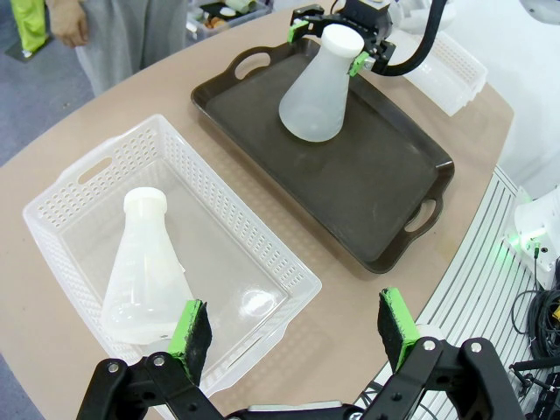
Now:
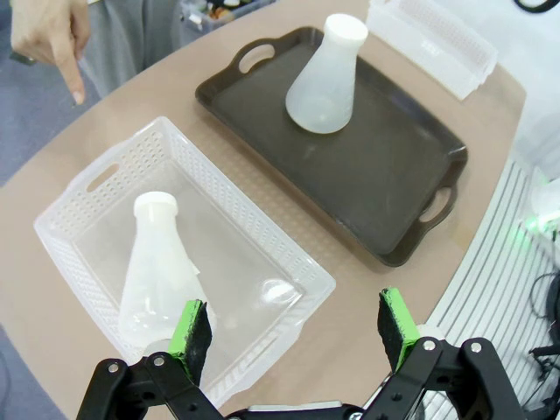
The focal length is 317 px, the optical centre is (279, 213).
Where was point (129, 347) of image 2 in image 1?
[111, 340]
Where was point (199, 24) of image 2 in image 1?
[194, 32]
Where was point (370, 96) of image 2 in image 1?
[361, 108]
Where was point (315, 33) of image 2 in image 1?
[310, 44]
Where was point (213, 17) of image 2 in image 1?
[208, 26]
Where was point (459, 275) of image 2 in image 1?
[442, 287]
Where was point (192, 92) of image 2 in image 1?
[187, 94]
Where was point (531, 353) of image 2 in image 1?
[512, 368]
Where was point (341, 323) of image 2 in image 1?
[325, 327]
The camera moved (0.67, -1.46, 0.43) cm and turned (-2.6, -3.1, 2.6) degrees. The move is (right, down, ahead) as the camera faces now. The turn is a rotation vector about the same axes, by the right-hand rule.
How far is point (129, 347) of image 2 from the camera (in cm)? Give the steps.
In image 1: (111, 340)
Lens distortion: too large to triangulate
Depth ≈ 27.1 cm
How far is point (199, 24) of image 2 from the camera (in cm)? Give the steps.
In image 1: (194, 32)
Lens distortion: too large to triangulate
Depth ≈ 167.3 cm
